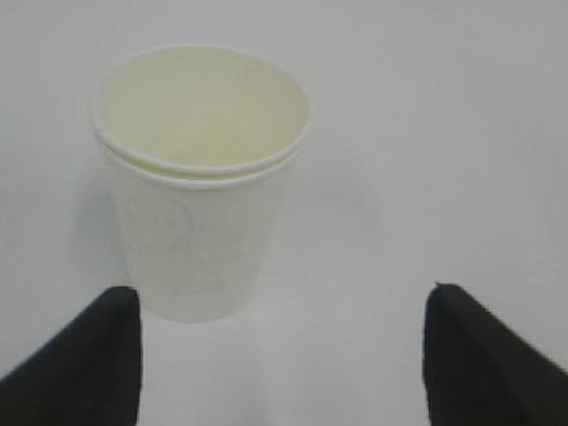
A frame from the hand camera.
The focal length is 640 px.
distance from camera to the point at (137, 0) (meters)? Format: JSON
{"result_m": 0.416}

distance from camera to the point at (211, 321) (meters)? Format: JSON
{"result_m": 0.244}

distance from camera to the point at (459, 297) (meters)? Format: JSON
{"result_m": 0.109}

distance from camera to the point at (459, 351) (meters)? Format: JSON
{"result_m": 0.101}

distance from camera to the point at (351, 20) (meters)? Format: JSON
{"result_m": 0.432}

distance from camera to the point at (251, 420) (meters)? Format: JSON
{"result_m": 0.218}

